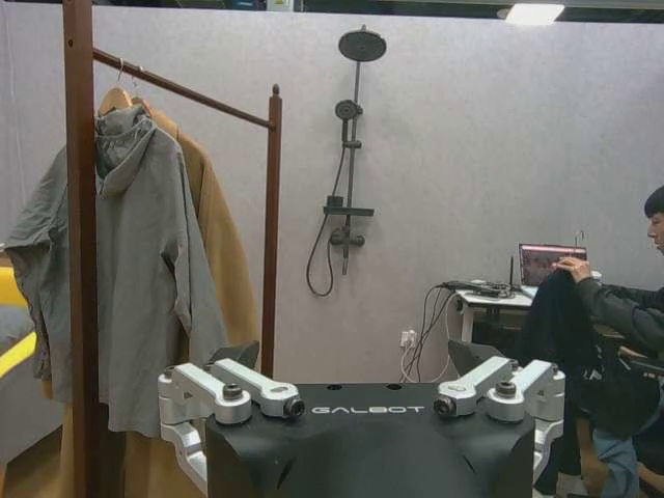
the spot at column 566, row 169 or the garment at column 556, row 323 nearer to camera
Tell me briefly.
It looks like the garment at column 556, row 323 is nearer.
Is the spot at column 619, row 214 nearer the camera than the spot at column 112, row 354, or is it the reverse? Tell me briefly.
The spot at column 112, row 354, it seems.
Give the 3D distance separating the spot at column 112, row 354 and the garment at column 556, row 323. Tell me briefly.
Straight line: 1.32 meters.
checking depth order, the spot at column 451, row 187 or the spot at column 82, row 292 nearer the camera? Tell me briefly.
That's the spot at column 82, row 292.
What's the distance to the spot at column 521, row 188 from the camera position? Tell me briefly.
Approximately 2.22 meters.
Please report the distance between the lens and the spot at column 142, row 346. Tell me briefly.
Around 0.85 meters.
